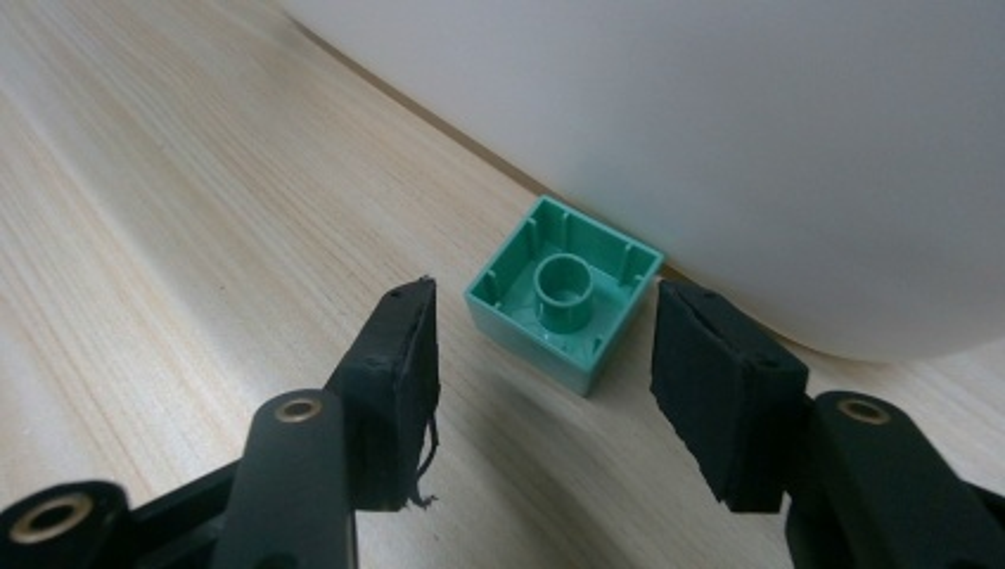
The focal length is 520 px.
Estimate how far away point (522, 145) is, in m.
0.128
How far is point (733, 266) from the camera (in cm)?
10.4
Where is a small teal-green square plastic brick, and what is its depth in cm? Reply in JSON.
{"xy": [577, 288], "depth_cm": 12.0}
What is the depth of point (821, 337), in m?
0.104
